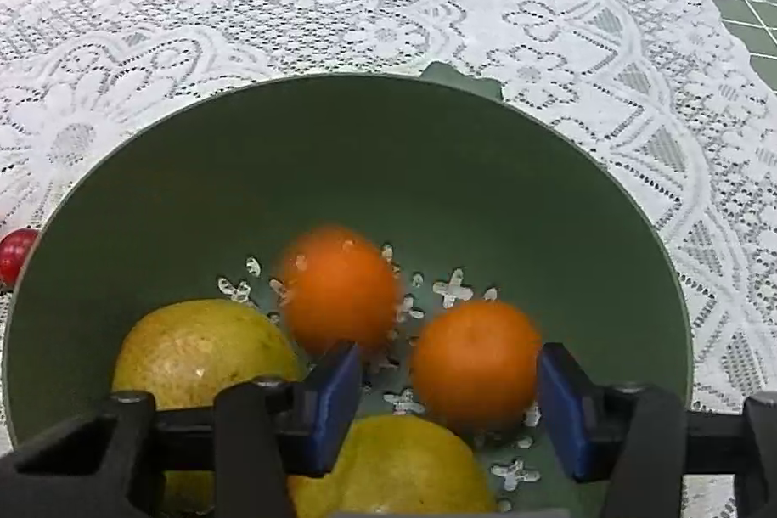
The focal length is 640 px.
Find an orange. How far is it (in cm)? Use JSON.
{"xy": [476, 352], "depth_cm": 18.6}
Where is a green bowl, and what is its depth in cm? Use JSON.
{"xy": [439, 172], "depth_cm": 24.8}
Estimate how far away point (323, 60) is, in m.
0.387
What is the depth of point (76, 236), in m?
0.183
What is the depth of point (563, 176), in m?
0.222
